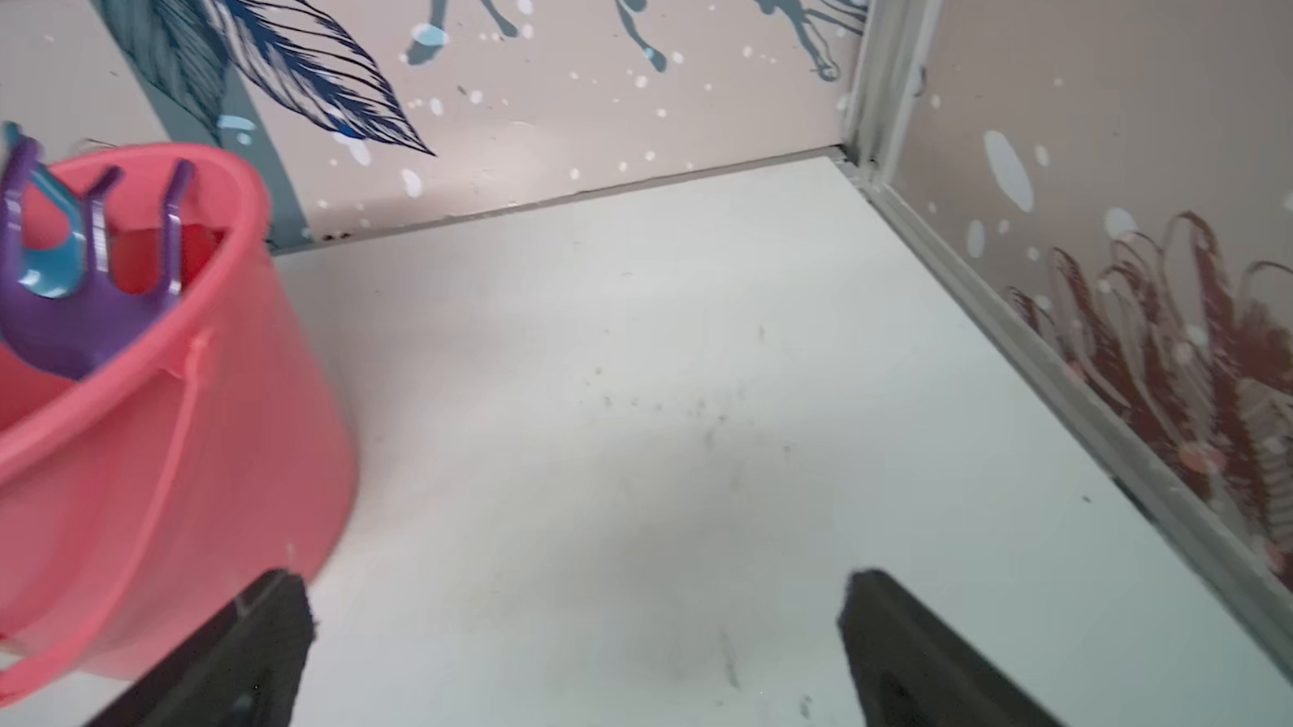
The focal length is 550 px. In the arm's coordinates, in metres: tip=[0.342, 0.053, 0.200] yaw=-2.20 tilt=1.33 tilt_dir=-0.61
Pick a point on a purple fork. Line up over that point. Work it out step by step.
Purple fork: at (67, 332)
Spot straight below the gripper: below the picture
Gap right in the picture ≈ -0.233 m
Gap up in the picture ≈ 0.130 m
Picture right, in the arm's axes = (cos(yaw), sin(yaw)) = (cos(-2.20), sin(-2.20)) = (-0.589, -0.808)
Picture up, in the arm's axes = (-sin(yaw), cos(yaw)) = (0.808, -0.589)
Move = gap right × picture right + gap up × picture up = -0.233 × (-0.589, -0.808) + 0.130 × (0.808, -0.589) = (0.242, 0.112) m
Target = tip + move = (0.342, 0.053) + (0.242, 0.112) = (0.584, 0.165) m
Distance to move = √(0.242² + 0.112²) = 0.267 m
Lined up to begin with (within 0.02 m)? 0.267 ≥ 0.02, so no
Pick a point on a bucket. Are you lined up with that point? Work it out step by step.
Bucket: at (34, 521)
Spot straight below the gripper: below the picture
Gap right in the picture ≈ -0.177 m
Gap up in the picture ≈ 0.044 m
Picture right, in the arm's axes = (cos(yaw), sin(yaw)) = (cos(-2.20), sin(-2.20)) = (-0.589, -0.808)
Picture up, in the arm's axes = (-sin(yaw), cos(yaw)) = (0.808, -0.589)
Move = gap right × picture right + gap up × picture up = -0.177 × (-0.589, -0.808) + 0.044 × (0.808, -0.589) = (0.140, 0.117) m
Target = tip + move = (0.342, 0.053) + (0.140, 0.117) = (0.482, 0.170) m
Distance to move = √(0.140² + 0.117²) = 0.182 m
Lined up (within 0.02 m)? 0.182 ≥ 0.02, so no
